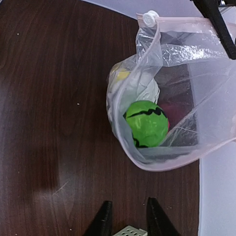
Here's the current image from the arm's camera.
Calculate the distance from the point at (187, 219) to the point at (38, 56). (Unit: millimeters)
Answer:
about 633 millimeters
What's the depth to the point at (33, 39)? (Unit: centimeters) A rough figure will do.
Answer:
about 35 centimeters
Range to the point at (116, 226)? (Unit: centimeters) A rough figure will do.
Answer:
about 34 centimeters
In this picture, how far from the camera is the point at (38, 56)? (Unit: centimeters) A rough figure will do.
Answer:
about 35 centimeters
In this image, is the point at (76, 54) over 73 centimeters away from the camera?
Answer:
no
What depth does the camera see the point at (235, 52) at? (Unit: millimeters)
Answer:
about 135 millimeters
